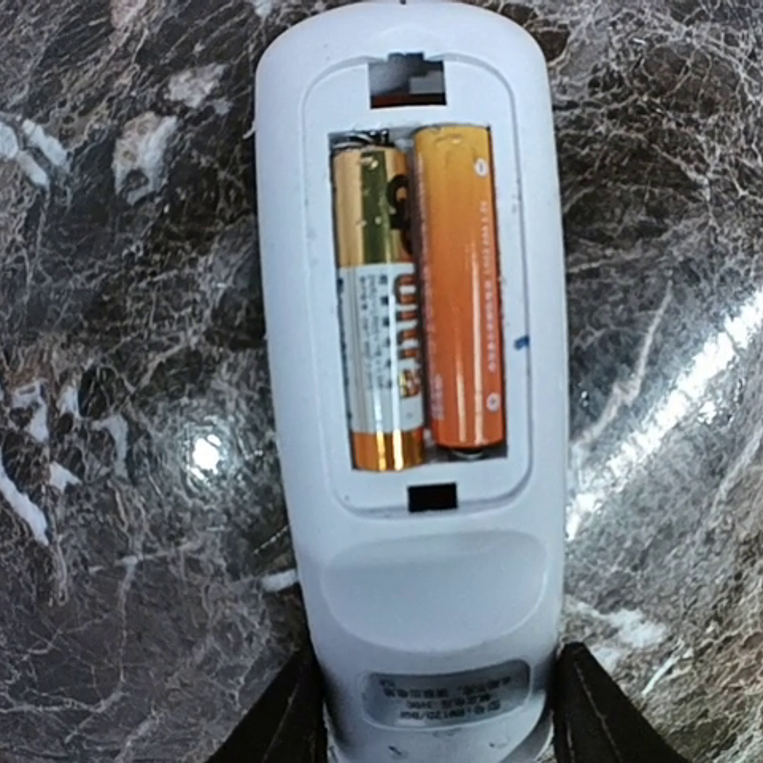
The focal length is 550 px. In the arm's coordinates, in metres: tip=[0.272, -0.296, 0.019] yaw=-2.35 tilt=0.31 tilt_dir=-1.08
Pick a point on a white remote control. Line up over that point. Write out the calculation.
White remote control: pixel (410, 604)
Going straight down, the gripper lands at: (441, 672)
Offset right in the picture ≈ -0.006 m
Offset up in the picture ≈ 0.025 m
Picture right, in the arm's axes = (cos(yaw), sin(yaw)) = (cos(-2.35), sin(-2.35)) = (-0.703, -0.711)
Picture up, in the arm's axes = (-sin(yaw), cos(yaw)) = (0.711, -0.703)
Move = offset right × picture right + offset up × picture up = -0.006 × (-0.703, -0.711) + 0.025 × (0.711, -0.703) = (0.022, -0.013) m
Target = tip + move = (0.272, -0.296) + (0.022, -0.013) = (0.294, -0.309) m
Length of the move = √(0.022² + (-0.013)²) = 0.026 m
Already lined up (within 0.02 m)? 0.026 ≥ 0.02, so no
